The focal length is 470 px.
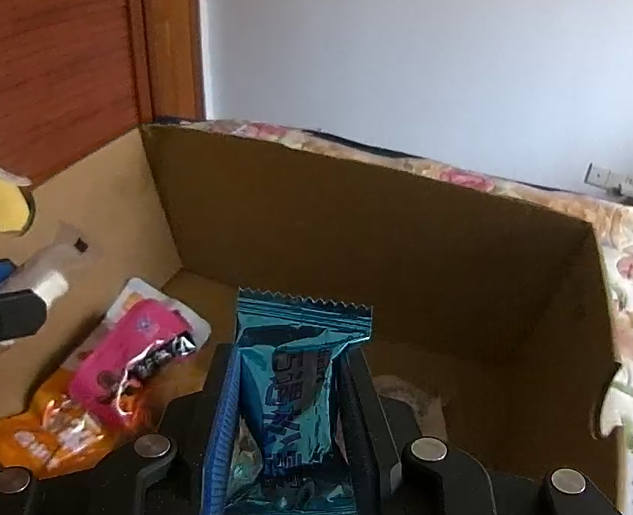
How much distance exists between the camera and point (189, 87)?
6.643ft

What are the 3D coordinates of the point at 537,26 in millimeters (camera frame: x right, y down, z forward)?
(836, -840, 1440)

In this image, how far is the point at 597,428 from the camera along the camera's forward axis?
14.2 centimetres

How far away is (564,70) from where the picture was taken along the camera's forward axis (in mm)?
1484

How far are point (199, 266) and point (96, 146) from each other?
792mm

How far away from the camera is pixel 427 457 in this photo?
0.256ft

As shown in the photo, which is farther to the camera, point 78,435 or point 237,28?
point 237,28

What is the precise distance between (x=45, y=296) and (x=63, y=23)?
35.18 inches

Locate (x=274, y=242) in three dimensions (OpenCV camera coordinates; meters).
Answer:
(-0.029, -0.010, 0.320)

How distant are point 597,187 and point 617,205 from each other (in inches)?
33.18

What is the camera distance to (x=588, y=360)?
0.570 feet

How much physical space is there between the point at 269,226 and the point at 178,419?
0.747ft

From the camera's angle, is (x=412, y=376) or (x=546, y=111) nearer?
(x=412, y=376)

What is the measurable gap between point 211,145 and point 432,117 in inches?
67.09

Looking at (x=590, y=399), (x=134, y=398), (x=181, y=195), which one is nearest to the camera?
(x=590, y=399)

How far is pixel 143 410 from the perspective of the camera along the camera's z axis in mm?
239

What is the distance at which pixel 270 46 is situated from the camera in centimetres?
193.2

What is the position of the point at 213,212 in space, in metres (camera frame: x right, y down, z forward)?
(-0.073, -0.032, 0.327)

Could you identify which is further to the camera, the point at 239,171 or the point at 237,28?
the point at 237,28

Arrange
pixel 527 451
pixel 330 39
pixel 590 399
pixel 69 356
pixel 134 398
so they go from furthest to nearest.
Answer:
pixel 330 39 → pixel 69 356 → pixel 134 398 → pixel 527 451 → pixel 590 399

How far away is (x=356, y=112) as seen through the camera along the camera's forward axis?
6.408 ft

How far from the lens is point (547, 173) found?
174.2cm

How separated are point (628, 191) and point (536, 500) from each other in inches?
79.32
